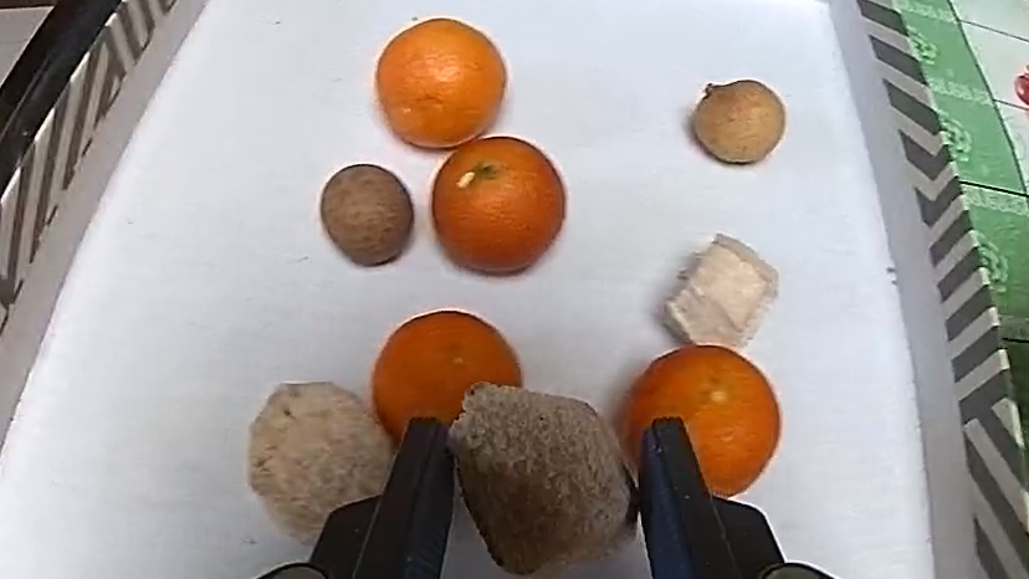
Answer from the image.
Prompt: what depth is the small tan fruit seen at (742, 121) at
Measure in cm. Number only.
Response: 20.0

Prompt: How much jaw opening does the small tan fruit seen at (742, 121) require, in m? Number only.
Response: 0.026

